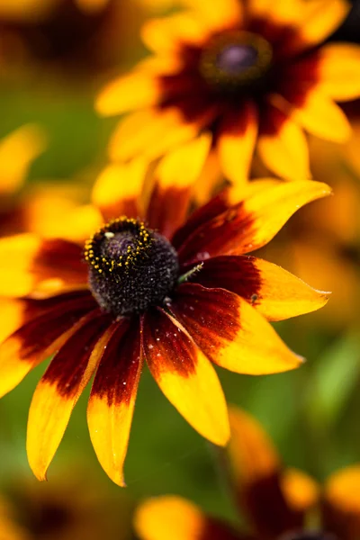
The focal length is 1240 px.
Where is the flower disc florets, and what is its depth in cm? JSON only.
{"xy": [130, 266], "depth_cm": 24.0}
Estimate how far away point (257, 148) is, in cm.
27.5
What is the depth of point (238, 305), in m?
0.227
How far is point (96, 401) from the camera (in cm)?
22.7
